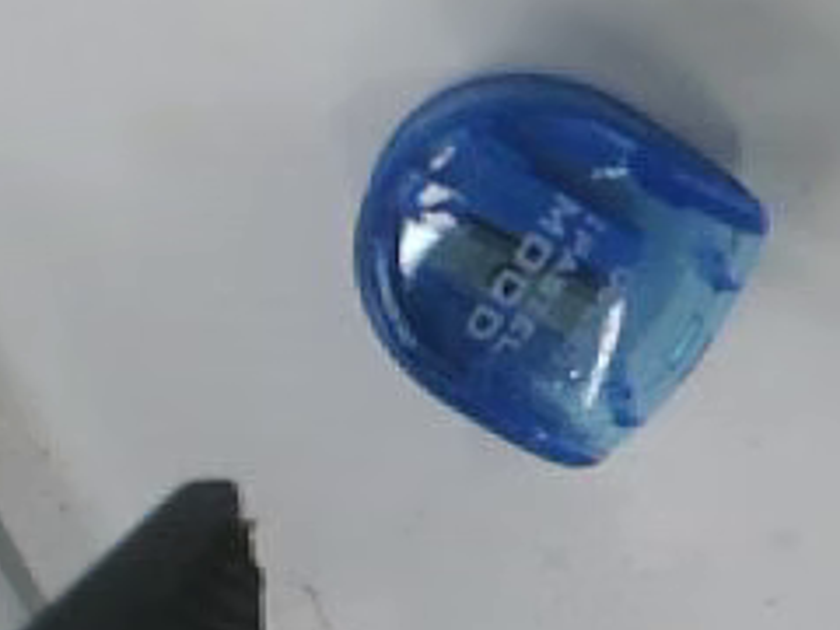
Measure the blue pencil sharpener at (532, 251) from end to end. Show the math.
Actual size ≈ 4.0 cm
Opposite edges: (383, 158), (698, 355)
Size in pixels = √((698 − 383)² + (355 − 158)²) = 372 px
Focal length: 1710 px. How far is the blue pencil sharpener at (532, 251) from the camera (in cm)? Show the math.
Distance from the camera = focal length × actual size ÷ size in pixels = 1710 × 4.0 ÷ 372 = 18.4 cm
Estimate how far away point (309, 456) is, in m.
0.198
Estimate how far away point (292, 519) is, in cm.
20.0
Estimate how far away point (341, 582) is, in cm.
20.2
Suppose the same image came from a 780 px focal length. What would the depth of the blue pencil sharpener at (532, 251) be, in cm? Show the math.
Distance from the camera = focal length × actual size ÷ size in pixels = 780 × 4.0 ÷ 372 = 8.4 cm
